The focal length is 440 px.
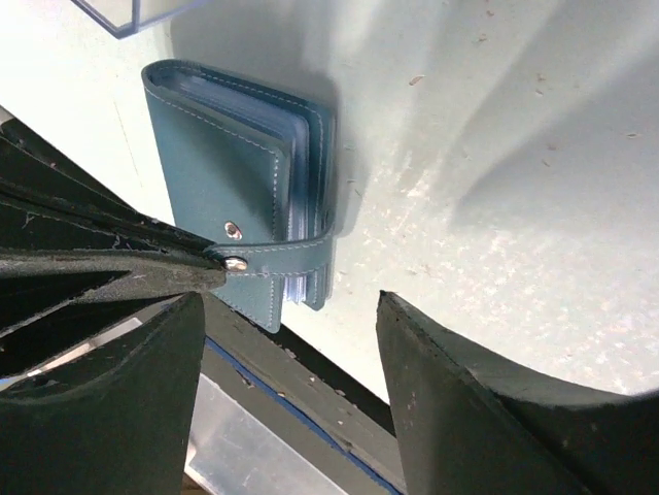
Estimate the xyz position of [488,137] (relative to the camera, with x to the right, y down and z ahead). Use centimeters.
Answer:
(4.4, -3.0, 12.7)

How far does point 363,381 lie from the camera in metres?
0.238

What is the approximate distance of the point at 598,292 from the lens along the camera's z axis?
0.138 m

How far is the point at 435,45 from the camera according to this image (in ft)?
0.391

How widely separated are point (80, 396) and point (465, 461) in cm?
6.2

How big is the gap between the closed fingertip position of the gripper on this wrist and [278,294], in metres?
0.038

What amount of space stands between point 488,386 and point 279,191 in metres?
0.095

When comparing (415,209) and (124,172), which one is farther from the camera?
(124,172)

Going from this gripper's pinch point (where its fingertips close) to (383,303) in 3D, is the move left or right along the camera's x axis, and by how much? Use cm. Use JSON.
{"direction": "right", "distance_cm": 3.0}

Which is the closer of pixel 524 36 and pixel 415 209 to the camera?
pixel 524 36

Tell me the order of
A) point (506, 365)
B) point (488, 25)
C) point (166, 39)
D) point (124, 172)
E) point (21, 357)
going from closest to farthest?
point (506, 365) → point (488, 25) → point (21, 357) → point (166, 39) → point (124, 172)

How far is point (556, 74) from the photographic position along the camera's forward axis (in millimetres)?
110

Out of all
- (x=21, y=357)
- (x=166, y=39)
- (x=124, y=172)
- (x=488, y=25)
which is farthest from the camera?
(x=124, y=172)

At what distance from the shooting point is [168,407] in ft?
0.325

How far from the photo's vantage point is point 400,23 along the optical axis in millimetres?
120

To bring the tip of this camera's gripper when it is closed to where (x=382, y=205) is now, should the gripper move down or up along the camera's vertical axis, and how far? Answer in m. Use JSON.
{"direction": "up", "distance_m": 0.033}

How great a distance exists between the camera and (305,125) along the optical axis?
14.5 cm

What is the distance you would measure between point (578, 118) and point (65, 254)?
134mm

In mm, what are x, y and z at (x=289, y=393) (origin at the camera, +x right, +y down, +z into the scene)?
(-27, 97, 292)

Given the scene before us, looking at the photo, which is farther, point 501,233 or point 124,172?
point 124,172

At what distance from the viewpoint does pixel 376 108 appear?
139 mm

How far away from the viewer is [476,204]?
0.141 meters

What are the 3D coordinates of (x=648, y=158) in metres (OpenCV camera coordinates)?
(0.075, -0.021, 0.111)

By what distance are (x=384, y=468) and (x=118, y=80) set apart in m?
0.268

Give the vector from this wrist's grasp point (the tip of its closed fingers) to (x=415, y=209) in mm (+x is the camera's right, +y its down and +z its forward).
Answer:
(42, -31, 5)

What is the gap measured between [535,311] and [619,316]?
2.3cm

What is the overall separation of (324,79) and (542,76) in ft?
0.204
